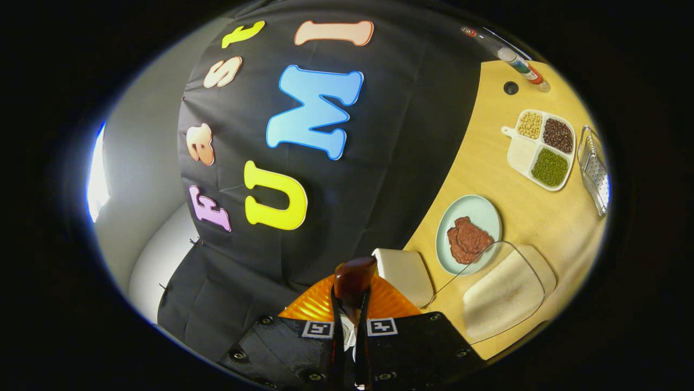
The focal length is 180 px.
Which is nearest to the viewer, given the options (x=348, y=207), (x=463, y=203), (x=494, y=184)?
(x=494, y=184)

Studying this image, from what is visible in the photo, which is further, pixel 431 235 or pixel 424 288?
pixel 431 235

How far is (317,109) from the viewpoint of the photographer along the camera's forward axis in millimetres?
476

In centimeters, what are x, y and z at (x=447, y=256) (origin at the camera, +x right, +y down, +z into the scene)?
(26.2, 17.4, 39.0)

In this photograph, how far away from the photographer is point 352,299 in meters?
0.10

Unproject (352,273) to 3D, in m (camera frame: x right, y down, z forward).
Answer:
(0.002, 0.049, 0.093)

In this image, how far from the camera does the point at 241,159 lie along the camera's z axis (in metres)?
0.58

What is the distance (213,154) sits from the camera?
585 millimetres

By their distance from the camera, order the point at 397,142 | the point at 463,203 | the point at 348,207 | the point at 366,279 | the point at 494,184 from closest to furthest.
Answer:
1. the point at 366,279
2. the point at 494,184
3. the point at 463,203
4. the point at 397,142
5. the point at 348,207

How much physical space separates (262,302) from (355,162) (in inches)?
41.98

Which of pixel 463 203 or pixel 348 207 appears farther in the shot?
pixel 348 207

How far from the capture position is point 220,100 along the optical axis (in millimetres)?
470

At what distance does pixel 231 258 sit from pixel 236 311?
1.359 feet

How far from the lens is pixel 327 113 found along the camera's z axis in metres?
0.48

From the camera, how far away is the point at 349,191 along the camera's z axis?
60.0 cm

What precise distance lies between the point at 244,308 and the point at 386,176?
118.3 centimetres

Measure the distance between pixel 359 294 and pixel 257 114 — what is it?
0.66 metres

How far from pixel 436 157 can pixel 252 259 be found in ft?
3.33

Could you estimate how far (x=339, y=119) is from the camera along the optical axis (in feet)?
1.60

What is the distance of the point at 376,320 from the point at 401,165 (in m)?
0.53

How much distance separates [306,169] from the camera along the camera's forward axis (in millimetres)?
578

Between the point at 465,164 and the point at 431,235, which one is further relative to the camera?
the point at 431,235

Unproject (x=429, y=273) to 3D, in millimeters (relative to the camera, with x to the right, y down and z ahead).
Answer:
(244, 259, 445)
